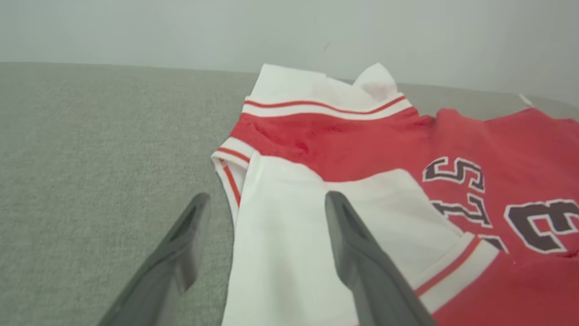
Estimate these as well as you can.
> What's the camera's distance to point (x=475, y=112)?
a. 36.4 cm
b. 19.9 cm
a.
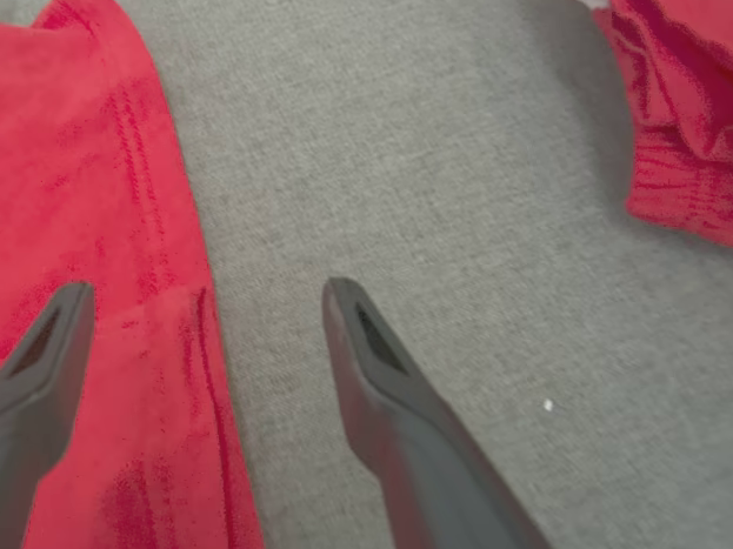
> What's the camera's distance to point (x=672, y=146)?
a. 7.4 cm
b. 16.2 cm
b.
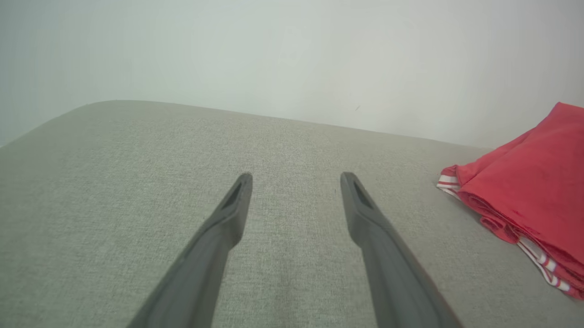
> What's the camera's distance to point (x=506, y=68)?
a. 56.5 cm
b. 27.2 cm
a.
